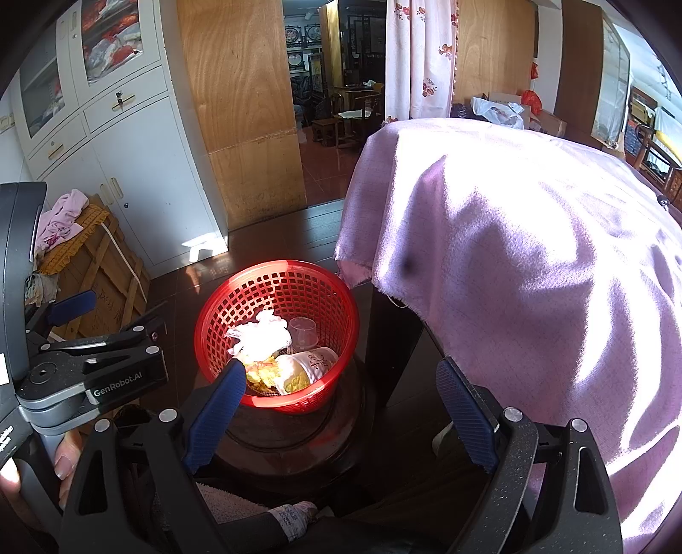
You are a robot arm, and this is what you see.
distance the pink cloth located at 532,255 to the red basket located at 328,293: 0.286 metres
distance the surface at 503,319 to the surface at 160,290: 1.401 metres
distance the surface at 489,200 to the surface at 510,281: 0.043 metres
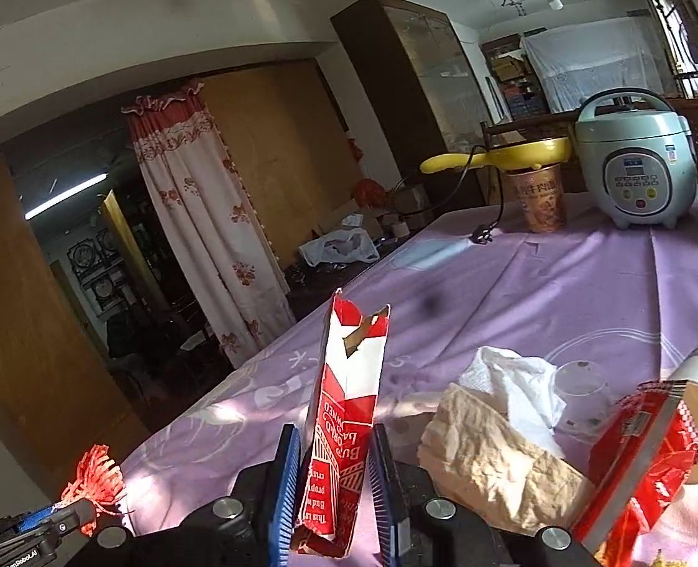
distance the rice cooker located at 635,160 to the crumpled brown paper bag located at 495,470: 0.499 metres
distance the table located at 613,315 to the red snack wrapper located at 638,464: 0.247 metres
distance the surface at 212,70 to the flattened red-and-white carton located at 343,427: 2.315 metres
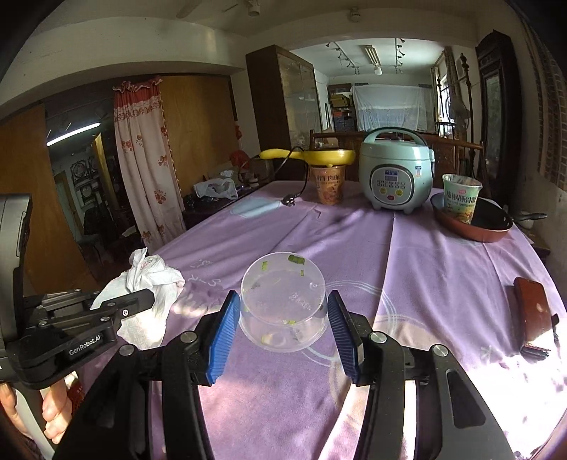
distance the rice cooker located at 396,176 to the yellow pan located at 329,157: 0.183 metres
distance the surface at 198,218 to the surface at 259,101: 1.523 metres
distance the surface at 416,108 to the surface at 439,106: 0.805 metres
